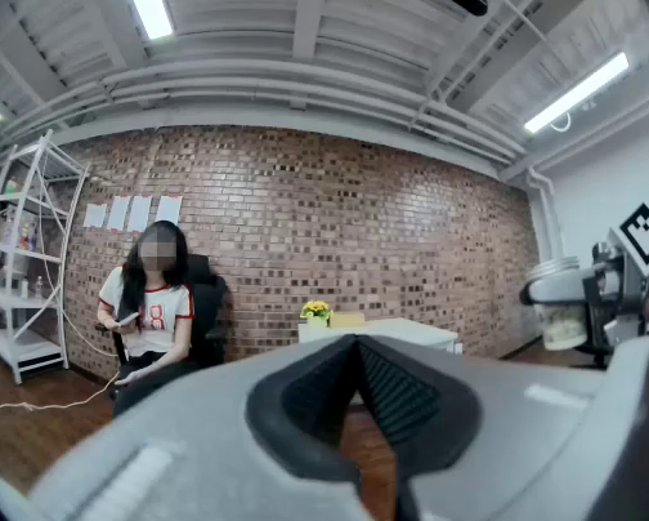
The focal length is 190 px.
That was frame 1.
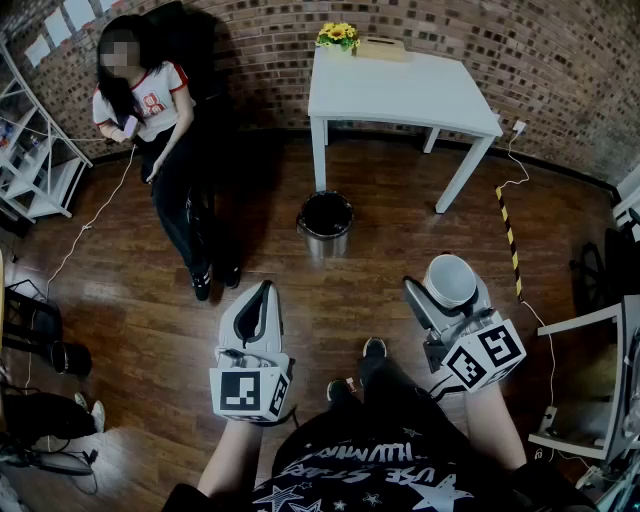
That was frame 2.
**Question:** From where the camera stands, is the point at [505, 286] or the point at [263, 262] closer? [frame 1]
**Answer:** point at [263, 262]

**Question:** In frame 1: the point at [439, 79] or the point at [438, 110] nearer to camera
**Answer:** point at [439, 79]

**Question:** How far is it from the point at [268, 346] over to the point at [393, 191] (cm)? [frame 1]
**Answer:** 144

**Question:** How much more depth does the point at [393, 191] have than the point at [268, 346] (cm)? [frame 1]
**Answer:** 24

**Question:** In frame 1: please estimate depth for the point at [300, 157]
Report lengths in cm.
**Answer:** 132

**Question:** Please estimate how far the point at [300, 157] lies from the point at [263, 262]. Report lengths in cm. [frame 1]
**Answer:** 81

